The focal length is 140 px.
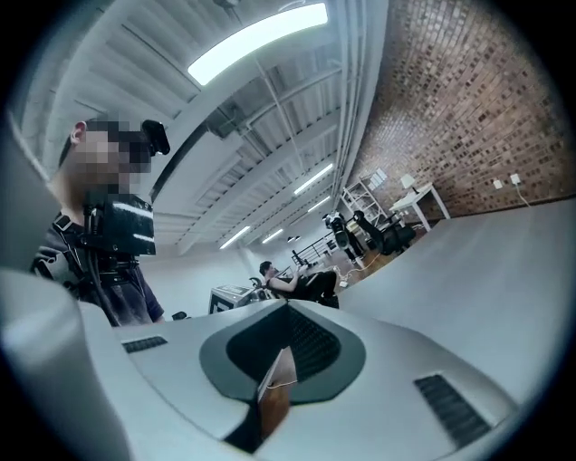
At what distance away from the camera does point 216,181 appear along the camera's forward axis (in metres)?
1.860

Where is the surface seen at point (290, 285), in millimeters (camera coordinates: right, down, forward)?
(28, 675, 1598)

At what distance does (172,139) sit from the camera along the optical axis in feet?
3.145

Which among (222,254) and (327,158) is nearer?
(327,158)

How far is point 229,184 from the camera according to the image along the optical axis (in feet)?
8.462

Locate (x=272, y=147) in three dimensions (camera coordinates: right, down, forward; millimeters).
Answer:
(-298, -1566, 2315)

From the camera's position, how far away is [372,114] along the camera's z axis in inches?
67.08

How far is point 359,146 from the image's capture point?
2.742 metres

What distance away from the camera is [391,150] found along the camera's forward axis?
76.26 inches

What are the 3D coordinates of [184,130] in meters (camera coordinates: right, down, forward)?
(-1.015, -0.972, 0.958)

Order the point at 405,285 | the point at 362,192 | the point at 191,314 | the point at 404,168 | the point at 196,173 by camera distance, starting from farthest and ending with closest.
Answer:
1. the point at 362,192
2. the point at 191,314
3. the point at 404,168
4. the point at 196,173
5. the point at 405,285

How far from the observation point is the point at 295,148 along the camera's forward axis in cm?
217.0

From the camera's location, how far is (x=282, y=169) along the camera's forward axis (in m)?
3.190

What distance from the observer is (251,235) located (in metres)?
5.429

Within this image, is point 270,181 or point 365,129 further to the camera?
point 270,181

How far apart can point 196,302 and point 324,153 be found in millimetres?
5344

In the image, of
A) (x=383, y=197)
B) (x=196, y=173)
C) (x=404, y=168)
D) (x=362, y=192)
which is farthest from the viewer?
(x=362, y=192)

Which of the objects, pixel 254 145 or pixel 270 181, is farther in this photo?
pixel 270 181

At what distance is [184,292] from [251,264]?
295.0 centimetres

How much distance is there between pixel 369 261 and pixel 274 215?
3.588 m

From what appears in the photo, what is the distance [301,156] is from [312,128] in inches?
34.08

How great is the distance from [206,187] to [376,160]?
3.448 m

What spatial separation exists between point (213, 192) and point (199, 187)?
79.6 centimetres
